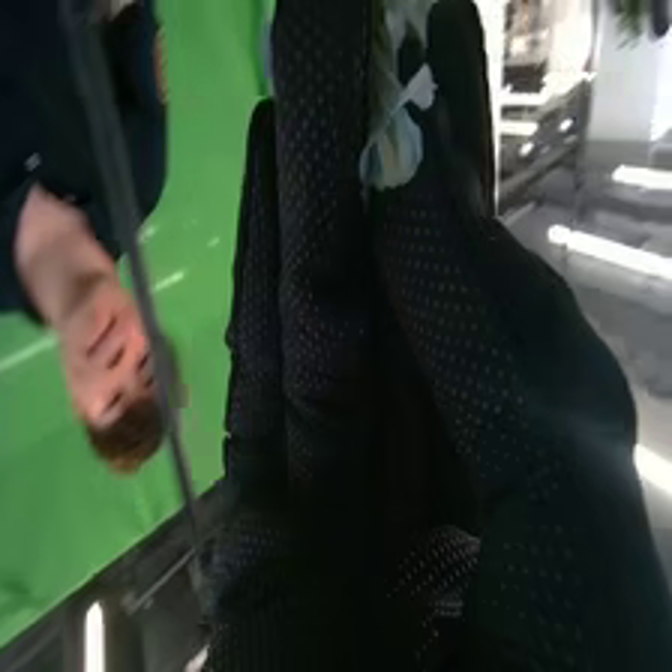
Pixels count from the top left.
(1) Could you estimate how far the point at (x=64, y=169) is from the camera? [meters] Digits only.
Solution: 0.570
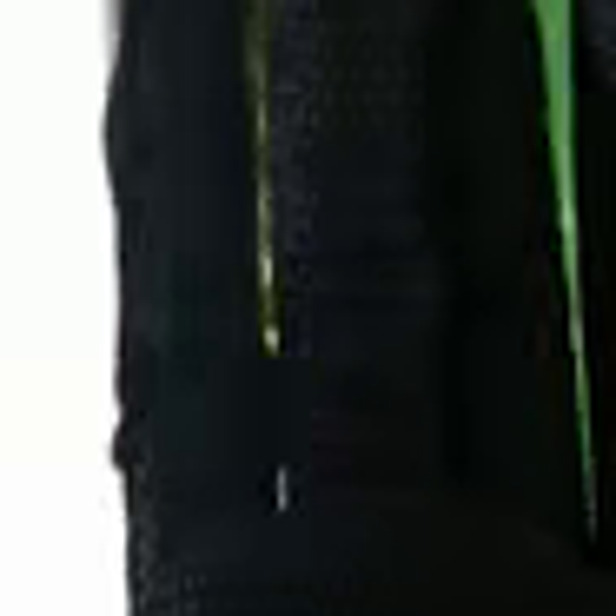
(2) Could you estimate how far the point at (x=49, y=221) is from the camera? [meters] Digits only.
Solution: 2.393
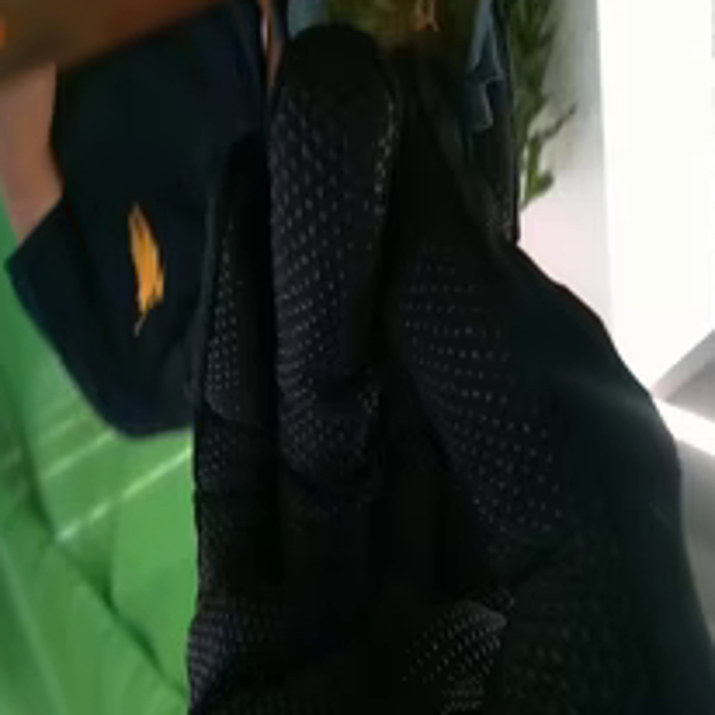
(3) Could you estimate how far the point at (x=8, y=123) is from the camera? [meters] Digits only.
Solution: 0.510
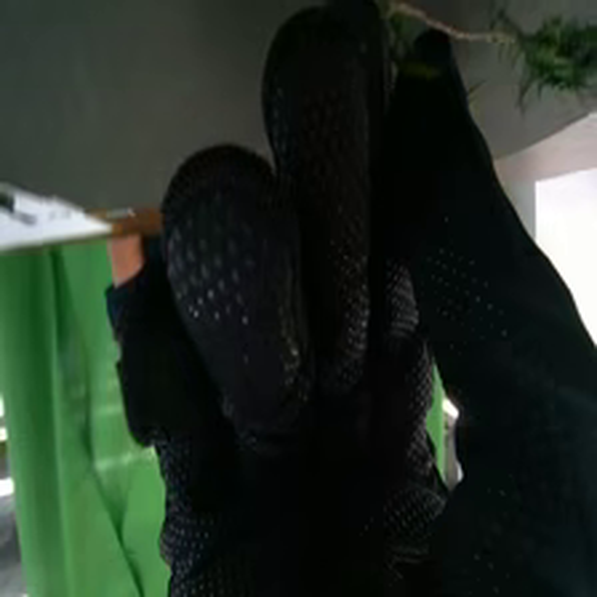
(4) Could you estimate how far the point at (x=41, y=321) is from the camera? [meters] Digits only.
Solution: 1.173
